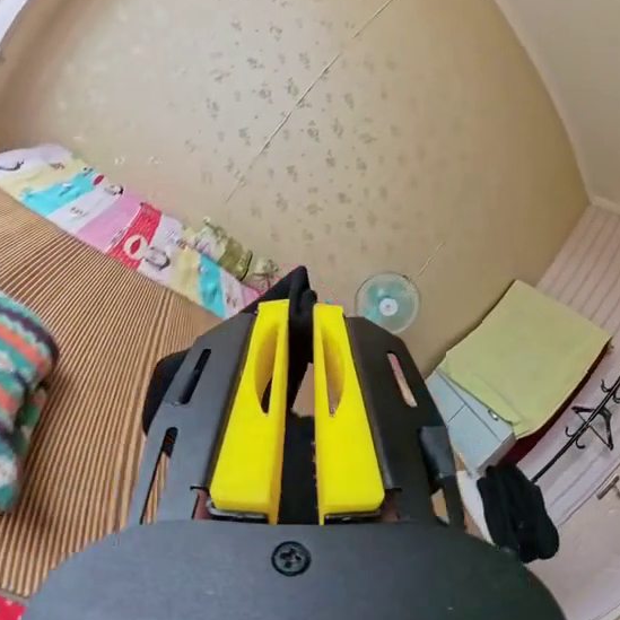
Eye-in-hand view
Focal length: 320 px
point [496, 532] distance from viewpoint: 0.74 m.
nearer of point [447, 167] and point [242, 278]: Point [242, 278].
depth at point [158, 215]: 1.34 m.
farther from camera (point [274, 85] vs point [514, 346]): Point [514, 346].
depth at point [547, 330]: 1.84 m.
